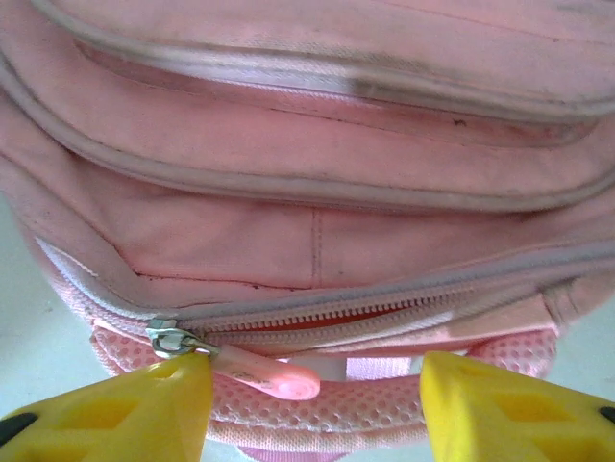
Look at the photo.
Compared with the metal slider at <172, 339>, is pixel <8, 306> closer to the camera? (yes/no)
No
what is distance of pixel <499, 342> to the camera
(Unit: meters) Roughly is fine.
Depth: 0.12 m.
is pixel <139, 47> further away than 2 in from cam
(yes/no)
Yes
